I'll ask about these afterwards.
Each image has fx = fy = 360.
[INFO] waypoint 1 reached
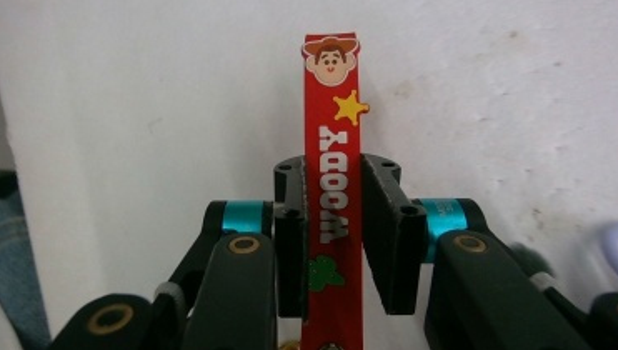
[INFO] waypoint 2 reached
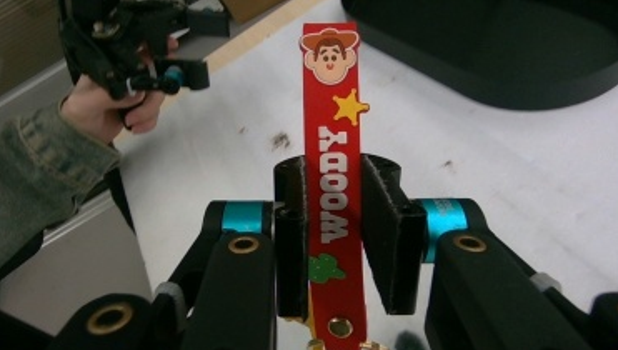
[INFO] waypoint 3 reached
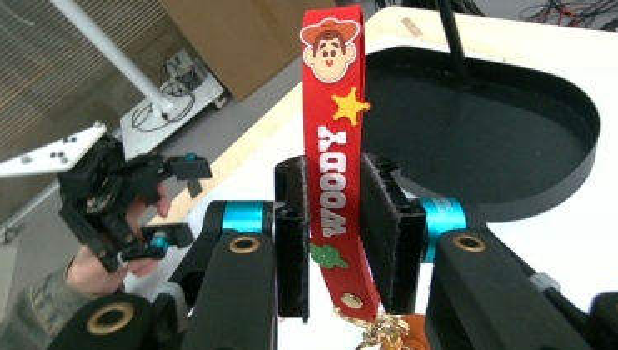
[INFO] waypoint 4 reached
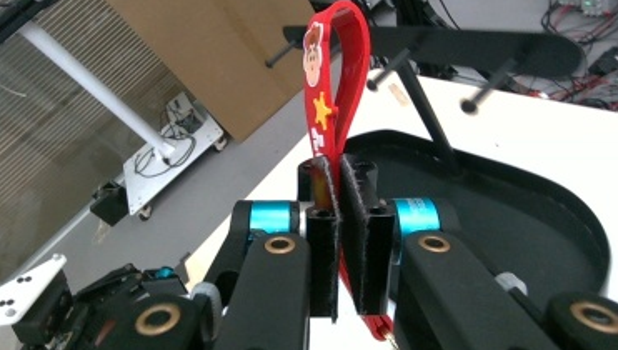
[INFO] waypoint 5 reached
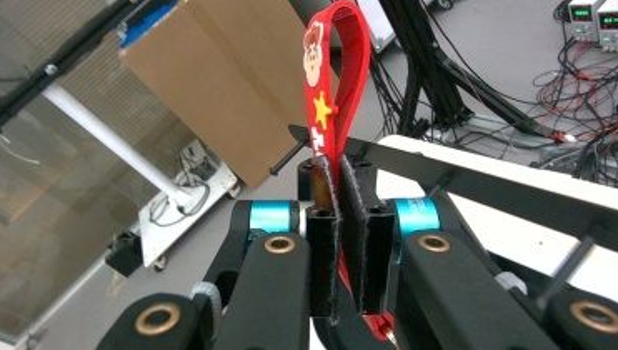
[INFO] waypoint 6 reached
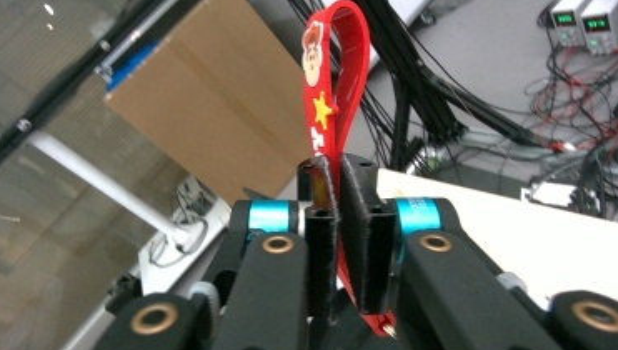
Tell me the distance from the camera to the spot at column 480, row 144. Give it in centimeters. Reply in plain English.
Close to 125.0cm.
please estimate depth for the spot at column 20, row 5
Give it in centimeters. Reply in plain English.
165.6cm, roughly.
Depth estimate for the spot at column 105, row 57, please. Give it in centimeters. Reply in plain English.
It's 79.9cm away.
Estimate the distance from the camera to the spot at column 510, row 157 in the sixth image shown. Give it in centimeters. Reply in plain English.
About 114.8cm from the camera.
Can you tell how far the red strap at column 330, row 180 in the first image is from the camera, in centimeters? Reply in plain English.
Around 9.9cm.
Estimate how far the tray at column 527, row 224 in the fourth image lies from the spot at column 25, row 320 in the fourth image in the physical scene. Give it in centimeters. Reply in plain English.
Roughly 40.9cm in a straight line.
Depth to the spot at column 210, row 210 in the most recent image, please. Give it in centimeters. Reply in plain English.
It's roughly 200.3cm from the lens.
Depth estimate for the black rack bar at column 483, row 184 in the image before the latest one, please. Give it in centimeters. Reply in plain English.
About 16.5cm.
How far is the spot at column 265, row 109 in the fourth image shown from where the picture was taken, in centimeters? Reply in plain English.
The camera is 188.2cm from the spot at column 265, row 109 in the fourth image shown.
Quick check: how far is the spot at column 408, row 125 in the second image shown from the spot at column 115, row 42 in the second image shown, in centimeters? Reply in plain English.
The distance is about 25.8cm.
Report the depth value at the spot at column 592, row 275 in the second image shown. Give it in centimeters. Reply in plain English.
About 21.6cm.
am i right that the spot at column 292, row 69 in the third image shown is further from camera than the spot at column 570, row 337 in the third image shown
yep
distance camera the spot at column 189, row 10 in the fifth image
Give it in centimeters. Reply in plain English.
I'd say 143.9cm.
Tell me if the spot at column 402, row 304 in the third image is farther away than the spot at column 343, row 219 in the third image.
nope
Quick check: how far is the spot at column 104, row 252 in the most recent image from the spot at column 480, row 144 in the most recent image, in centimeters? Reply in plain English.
That's roughly 213.7cm.
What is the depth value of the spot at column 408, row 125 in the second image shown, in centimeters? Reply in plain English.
Around 32.1cm.
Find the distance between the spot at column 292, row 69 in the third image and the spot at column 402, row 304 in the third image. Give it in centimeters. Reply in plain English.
Straight line: 188.2cm.
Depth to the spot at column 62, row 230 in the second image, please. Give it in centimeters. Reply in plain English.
Looks like 137.6cm.
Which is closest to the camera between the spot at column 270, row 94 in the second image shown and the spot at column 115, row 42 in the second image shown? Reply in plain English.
The spot at column 115, row 42 in the second image shown sits closer.
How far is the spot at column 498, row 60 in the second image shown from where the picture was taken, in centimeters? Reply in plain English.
Around 32.8cm.
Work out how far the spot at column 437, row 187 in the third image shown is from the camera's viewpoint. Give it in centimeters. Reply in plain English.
34.0cm.
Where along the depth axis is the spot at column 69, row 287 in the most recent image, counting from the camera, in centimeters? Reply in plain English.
211.5cm from the camera.
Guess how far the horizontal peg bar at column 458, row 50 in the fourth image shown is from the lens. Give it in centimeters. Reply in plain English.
20.1cm from the camera.
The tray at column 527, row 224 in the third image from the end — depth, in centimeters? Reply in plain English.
30.5cm or so.
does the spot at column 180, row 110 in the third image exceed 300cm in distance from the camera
nope
